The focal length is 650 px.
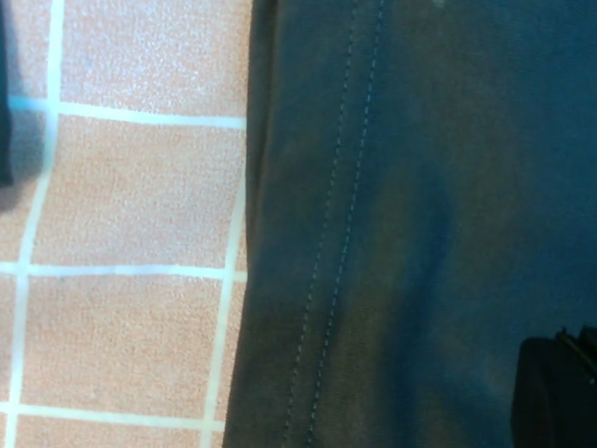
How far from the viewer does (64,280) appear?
159mm

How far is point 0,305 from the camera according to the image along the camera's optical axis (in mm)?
158

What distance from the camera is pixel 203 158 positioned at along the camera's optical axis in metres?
0.16

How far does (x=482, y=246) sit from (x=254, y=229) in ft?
0.19

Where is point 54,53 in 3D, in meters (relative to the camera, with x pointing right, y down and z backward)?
(-0.056, -0.039, -0.153)

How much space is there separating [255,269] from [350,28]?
6.3cm

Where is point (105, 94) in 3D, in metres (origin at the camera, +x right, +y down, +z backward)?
(-0.045, -0.030, -0.155)

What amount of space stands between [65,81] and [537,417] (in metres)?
0.12

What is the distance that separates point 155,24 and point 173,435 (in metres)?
0.10

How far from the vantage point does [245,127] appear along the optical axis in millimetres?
159

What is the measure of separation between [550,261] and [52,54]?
133mm

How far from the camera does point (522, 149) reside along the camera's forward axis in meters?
0.16

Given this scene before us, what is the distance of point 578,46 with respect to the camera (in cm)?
16.2

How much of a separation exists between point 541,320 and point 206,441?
0.09 meters

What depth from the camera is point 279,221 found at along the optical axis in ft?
0.53

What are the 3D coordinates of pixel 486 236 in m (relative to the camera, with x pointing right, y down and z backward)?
(0.048, 0.003, -0.164)

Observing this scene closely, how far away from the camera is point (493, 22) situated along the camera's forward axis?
0.16 m

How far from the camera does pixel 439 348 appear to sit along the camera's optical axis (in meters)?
0.17
